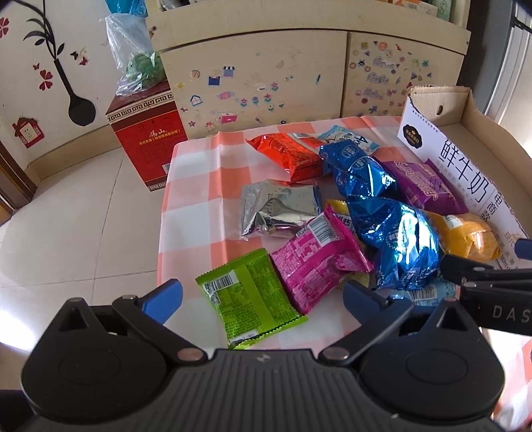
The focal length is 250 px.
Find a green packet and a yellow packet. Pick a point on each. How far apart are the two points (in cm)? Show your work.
Green packet: pixel (244, 290), depth ≈ 20.6 cm
Yellow packet: pixel (464, 236), depth ≈ 16.1 cm
Offset across the image ≈ 19.4 cm
Depth offset = 20.6 - 16.1 = 4.5 cm
Straight-line distance = √(offset across the image² + depth offset²) = √(19.4² + 4.5²) = 19.9 cm
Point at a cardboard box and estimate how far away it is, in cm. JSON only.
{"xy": [145, 120], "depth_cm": 50.9}
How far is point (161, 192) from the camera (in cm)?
69.1
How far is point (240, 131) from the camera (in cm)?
37.8
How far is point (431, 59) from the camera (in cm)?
28.9
